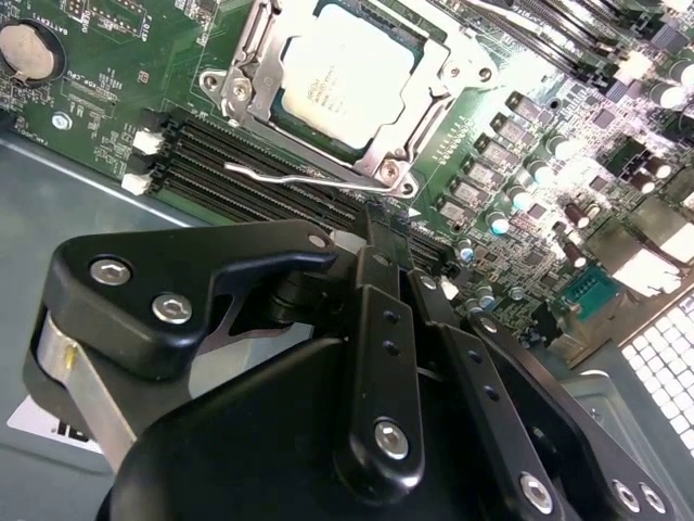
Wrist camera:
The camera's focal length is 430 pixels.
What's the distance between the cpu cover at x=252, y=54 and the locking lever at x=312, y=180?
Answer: approx. 5.6 cm
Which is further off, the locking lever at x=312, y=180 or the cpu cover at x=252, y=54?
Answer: the locking lever
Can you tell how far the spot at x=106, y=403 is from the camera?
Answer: approx. 6.6 cm
